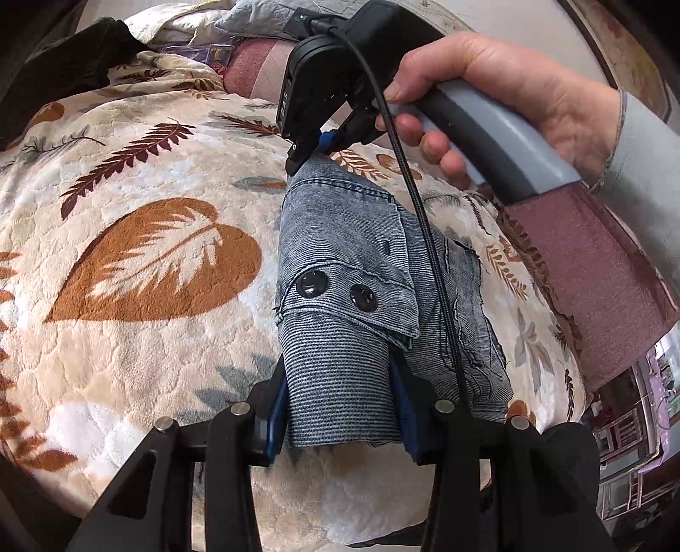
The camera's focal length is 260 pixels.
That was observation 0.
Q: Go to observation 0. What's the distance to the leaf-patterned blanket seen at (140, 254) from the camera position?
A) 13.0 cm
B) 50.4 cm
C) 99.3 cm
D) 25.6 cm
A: A)
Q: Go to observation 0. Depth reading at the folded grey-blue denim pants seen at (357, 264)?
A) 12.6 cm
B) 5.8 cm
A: A)
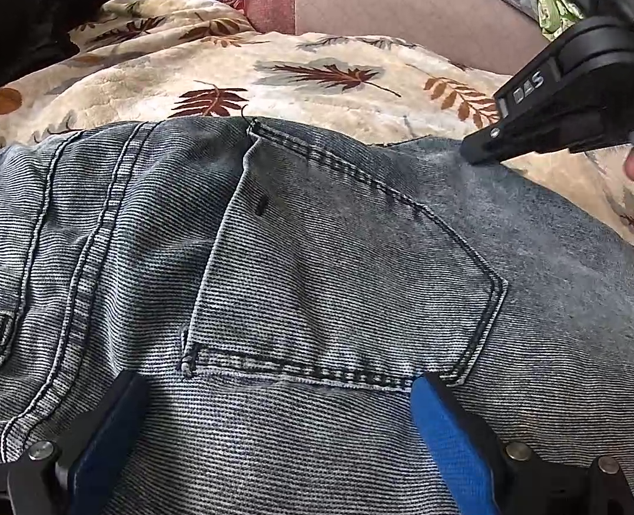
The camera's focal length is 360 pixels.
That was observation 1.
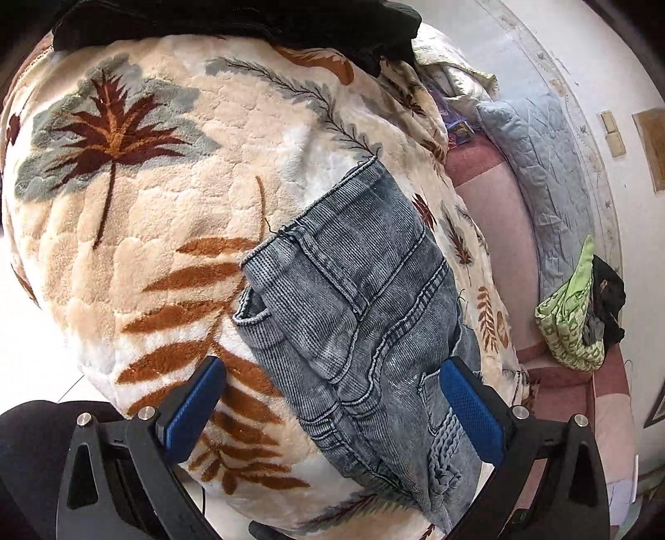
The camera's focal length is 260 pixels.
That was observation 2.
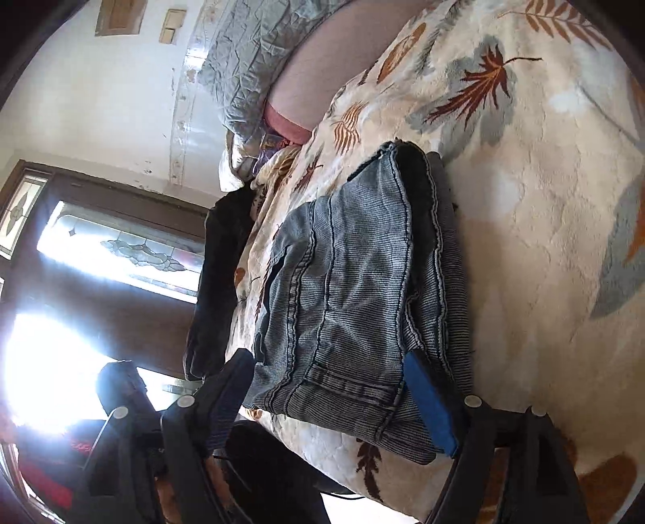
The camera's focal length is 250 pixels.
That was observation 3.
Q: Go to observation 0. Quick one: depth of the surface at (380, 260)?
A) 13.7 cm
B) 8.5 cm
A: A)
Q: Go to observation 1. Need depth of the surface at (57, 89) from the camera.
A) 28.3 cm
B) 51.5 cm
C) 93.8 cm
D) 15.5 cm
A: A)
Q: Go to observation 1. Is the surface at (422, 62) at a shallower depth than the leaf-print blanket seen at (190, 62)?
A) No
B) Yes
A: A)
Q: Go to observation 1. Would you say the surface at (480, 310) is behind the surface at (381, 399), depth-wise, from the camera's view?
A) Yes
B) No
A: A)
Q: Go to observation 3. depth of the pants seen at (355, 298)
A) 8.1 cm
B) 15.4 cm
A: B)
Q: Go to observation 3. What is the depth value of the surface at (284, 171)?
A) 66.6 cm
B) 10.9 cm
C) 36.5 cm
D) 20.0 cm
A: A)
